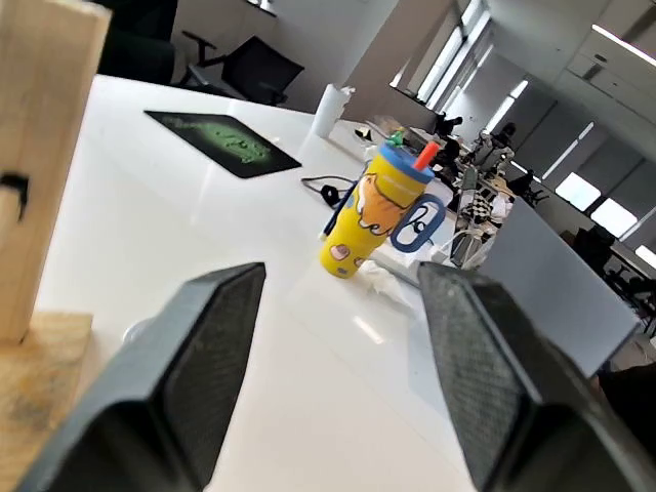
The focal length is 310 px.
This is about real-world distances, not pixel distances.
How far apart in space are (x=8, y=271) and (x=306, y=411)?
243 millimetres

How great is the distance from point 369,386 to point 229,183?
39.4cm

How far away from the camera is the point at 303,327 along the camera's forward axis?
1.224ft

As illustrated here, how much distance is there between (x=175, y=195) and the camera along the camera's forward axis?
436 mm

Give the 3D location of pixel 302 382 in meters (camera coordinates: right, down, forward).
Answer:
(-0.032, 0.125, 0.318)

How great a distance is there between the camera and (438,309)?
0.09m

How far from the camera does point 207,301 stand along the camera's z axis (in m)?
0.07

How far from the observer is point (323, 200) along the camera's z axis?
0.69 meters

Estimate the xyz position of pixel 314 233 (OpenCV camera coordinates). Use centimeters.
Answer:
(-3.5, -5.0, 55.9)

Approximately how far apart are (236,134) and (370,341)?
568mm

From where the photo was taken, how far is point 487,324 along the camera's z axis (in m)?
0.06

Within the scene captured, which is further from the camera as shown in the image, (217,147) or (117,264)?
(217,147)

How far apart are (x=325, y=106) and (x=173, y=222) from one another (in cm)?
83.8

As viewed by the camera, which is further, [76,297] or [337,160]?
[337,160]

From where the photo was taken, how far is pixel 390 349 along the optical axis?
1.394ft

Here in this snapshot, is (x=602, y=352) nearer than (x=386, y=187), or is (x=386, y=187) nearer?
(x=602, y=352)

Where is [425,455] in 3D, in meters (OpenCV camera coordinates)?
(0.097, 0.206, 0.329)

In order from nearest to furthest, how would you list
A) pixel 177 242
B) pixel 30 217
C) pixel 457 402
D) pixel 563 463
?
pixel 563 463 → pixel 457 402 → pixel 30 217 → pixel 177 242

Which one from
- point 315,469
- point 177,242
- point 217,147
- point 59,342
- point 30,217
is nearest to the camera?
point 30,217

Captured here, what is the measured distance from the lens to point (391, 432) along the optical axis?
1.077 ft

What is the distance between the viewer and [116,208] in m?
0.36

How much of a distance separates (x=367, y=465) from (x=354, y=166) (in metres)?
0.90

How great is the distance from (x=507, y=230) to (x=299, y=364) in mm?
422
